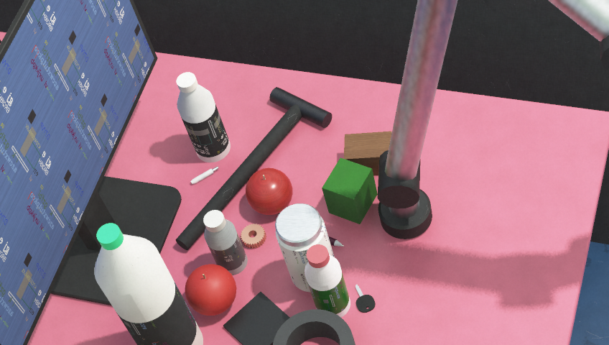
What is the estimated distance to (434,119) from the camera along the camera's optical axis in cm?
181.9

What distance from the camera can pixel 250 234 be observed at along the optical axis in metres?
1.748

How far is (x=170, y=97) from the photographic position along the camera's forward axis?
1943 mm

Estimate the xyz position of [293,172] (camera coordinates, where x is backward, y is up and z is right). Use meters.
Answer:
(-1.807, 0.001, -0.018)

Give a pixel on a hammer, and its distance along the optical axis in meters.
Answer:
(257, 157), 1.807 meters

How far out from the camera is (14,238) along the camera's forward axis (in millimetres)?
1503

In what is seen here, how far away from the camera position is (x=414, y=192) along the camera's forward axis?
1.603 m

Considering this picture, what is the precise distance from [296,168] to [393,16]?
376 millimetres

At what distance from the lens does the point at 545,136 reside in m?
1.763

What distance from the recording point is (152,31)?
227.2 cm

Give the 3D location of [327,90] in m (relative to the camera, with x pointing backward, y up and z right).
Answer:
(-1.892, 0.137, 0.038)

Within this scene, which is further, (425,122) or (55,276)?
(55,276)

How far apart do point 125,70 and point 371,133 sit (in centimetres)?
39.1

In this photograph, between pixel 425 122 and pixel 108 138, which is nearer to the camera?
pixel 425 122

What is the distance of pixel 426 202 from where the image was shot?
1.690 meters

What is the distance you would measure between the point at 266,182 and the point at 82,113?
294 millimetres

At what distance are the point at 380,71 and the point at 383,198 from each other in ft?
1.898

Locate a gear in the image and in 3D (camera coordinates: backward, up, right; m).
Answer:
(253, 240), at (-1.731, -0.103, -0.077)

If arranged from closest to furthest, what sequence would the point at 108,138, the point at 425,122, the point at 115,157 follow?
the point at 425,122 → the point at 108,138 → the point at 115,157
